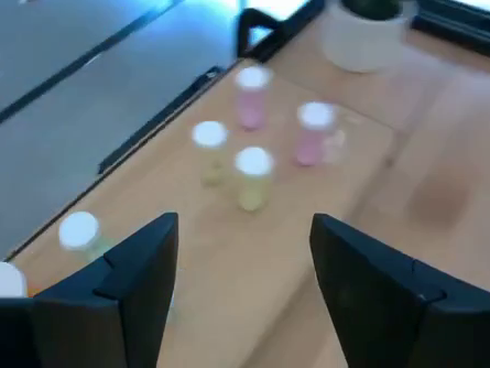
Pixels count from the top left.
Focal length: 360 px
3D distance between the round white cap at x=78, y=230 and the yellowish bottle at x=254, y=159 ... 13.5 centimetres
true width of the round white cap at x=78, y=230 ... 2.7 centimetres
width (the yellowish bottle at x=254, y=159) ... 2.2 centimetres
